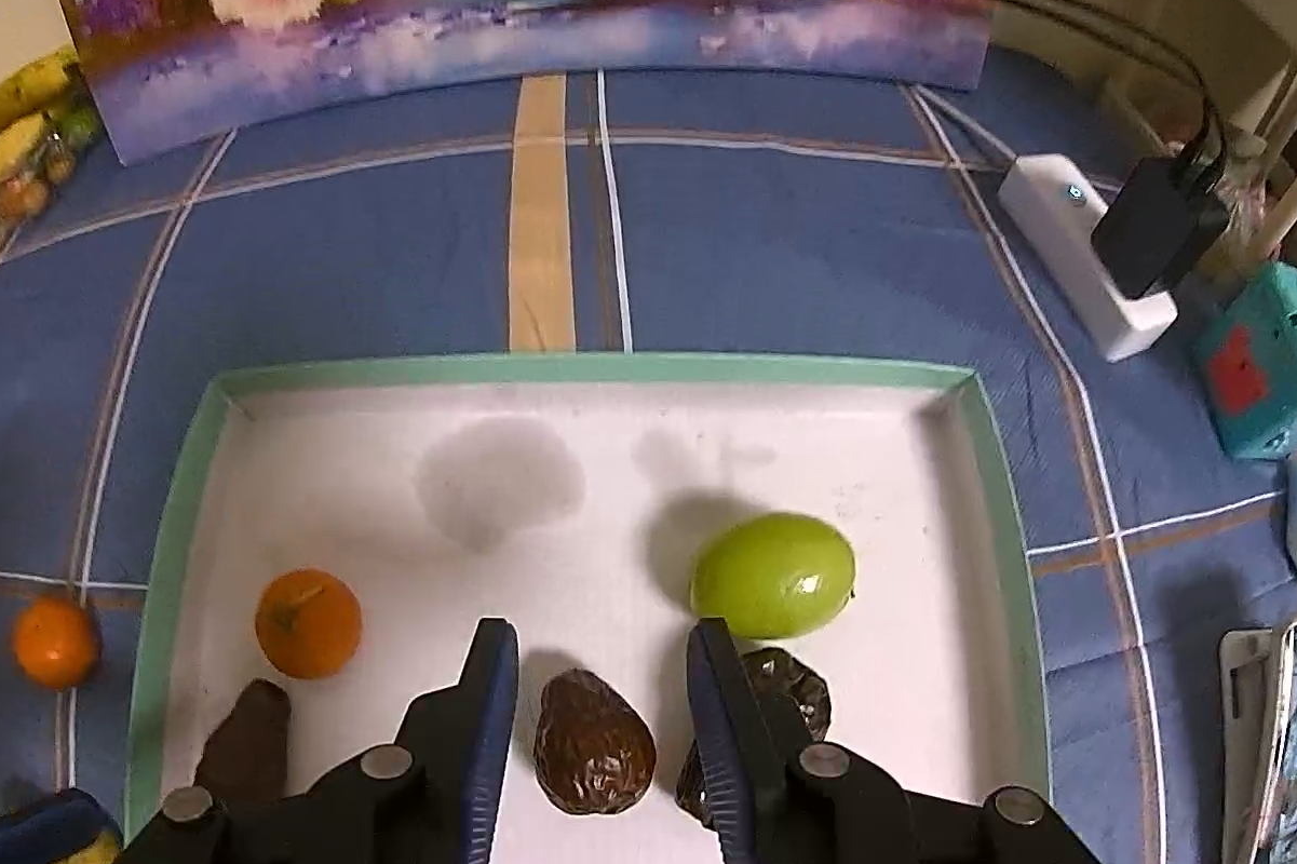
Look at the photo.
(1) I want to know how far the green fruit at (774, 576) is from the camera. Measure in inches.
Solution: around 7.0 inches
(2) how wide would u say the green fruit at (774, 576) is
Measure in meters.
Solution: around 0.047 meters
